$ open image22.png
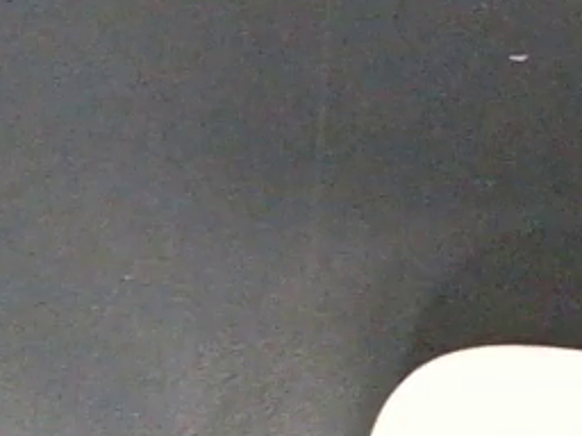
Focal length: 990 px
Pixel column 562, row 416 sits 11.2 centimeters from the camera.
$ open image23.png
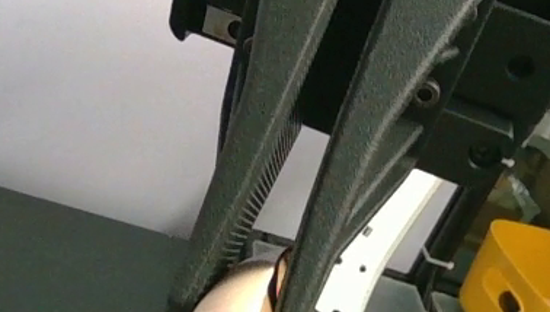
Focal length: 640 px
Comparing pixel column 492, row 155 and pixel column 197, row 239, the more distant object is pixel column 492, row 155.
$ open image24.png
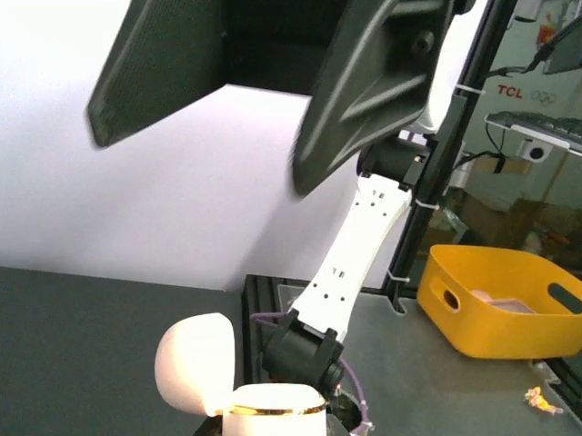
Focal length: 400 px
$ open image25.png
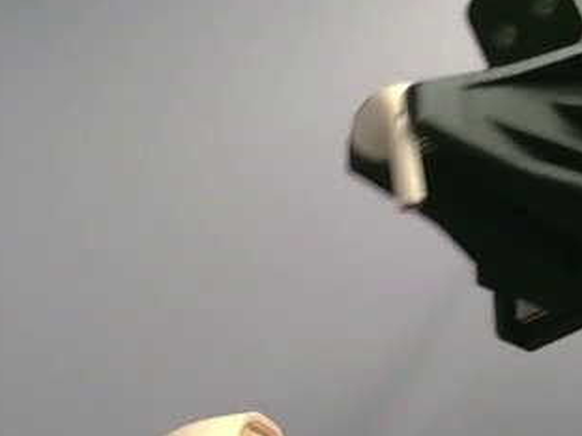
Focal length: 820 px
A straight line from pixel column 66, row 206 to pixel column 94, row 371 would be 15.5 centimeters long.
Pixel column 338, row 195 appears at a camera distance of 71.1 centimeters.
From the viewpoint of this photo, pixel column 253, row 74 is 74.1 centimeters away.
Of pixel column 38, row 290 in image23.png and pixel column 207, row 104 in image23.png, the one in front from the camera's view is pixel column 38, row 290 in image23.png.
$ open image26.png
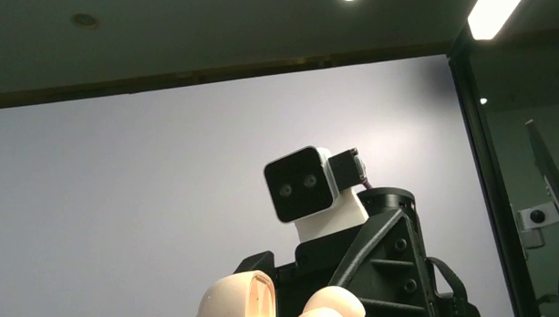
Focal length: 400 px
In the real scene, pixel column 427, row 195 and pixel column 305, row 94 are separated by 29.9 centimeters, point to point.
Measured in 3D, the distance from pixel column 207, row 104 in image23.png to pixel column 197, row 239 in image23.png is 63.8 centimeters.
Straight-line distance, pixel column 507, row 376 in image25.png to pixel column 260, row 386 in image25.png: 21.3 centimeters.
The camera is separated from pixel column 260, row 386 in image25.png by 71.7 centimeters.
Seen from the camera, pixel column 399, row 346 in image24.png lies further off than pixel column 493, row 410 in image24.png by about 8.9 centimeters.
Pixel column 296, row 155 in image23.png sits 77.4 centimeters from the camera.
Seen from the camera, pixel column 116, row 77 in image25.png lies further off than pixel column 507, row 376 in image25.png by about 12.0 centimeters.
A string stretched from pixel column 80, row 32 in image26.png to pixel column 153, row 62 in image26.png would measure 46.2 centimeters.
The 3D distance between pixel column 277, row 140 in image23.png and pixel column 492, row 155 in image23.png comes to 7.3 centimeters.
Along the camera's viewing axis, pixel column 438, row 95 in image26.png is 75.5 centimeters out.
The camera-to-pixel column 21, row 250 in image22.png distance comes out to 14.3 centimeters.
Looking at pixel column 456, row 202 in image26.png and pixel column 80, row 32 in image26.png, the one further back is pixel column 80, row 32 in image26.png.
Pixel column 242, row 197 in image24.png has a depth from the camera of 69.6 centimeters.
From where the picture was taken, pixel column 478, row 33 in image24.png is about 62.5 centimeters away.
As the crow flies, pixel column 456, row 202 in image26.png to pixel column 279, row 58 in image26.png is 231.4 centimeters.
